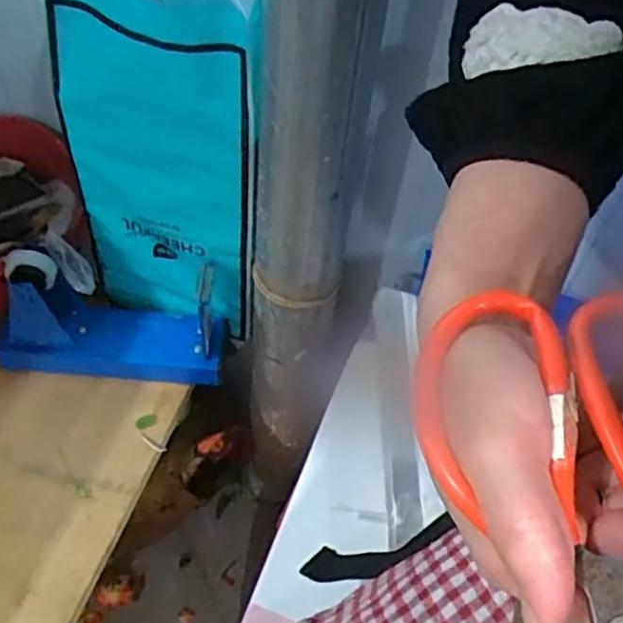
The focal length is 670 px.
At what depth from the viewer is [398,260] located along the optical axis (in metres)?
0.640

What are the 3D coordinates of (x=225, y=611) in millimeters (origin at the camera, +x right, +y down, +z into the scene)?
(-108, 380, 852)

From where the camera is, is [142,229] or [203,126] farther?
[142,229]

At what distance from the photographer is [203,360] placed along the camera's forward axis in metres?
0.615

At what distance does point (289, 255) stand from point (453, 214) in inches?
9.99

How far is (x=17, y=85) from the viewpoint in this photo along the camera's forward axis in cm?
65.1

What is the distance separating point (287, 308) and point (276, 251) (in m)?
0.066

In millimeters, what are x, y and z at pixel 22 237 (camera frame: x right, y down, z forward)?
(-256, -66, 598)

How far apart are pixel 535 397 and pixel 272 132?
0.977 ft

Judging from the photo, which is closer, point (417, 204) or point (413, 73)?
point (413, 73)

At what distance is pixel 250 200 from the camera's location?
20.81 inches

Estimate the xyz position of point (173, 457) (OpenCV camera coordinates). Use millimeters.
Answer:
(-156, 164, 760)

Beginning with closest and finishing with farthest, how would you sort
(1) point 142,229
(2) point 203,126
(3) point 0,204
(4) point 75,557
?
(2) point 203,126
(4) point 75,557
(1) point 142,229
(3) point 0,204

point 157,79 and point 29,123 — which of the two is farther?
point 29,123

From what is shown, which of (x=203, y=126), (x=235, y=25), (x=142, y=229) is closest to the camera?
(x=235, y=25)

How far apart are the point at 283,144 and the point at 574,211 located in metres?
0.228

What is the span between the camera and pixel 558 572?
7.04 inches

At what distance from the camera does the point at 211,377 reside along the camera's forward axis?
628 millimetres

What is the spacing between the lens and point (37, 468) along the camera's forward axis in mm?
569

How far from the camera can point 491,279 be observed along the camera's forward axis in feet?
0.848

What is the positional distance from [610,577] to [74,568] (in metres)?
0.443

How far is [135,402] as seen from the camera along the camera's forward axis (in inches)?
24.23

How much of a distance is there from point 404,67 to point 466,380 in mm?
324
